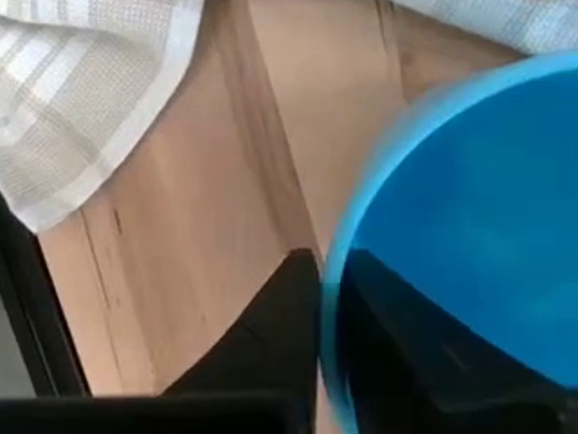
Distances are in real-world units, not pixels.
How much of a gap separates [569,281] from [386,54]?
7.8 cm

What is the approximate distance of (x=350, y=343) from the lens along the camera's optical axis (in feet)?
0.298

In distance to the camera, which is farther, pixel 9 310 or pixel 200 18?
pixel 9 310

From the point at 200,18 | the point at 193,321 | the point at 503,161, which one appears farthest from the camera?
the point at 193,321

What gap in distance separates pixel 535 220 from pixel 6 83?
0.524 feet

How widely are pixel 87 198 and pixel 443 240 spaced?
11.2cm

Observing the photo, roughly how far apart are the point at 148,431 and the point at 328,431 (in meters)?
0.171

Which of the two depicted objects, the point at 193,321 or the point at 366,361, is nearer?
the point at 366,361

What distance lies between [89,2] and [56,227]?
79 mm

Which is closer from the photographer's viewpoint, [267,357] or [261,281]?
[267,357]

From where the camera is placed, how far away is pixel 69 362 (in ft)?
0.687

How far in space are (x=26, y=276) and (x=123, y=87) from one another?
79mm

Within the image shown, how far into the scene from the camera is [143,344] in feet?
0.663

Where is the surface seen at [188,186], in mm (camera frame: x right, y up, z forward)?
(-32, 10, 188)

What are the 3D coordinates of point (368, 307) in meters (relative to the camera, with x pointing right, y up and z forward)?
(0.011, -0.012, 0.083)

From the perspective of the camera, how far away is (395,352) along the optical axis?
0.231 feet

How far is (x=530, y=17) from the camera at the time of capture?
0.475ft

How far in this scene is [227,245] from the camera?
189mm

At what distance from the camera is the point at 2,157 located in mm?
183

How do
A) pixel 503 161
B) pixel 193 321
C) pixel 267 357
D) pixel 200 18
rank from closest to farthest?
1. pixel 267 357
2. pixel 503 161
3. pixel 200 18
4. pixel 193 321

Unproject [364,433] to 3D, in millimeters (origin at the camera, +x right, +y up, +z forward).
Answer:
(11, -31, 85)

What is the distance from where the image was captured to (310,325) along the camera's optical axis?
77mm

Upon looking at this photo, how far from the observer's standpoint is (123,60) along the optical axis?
0.174 meters
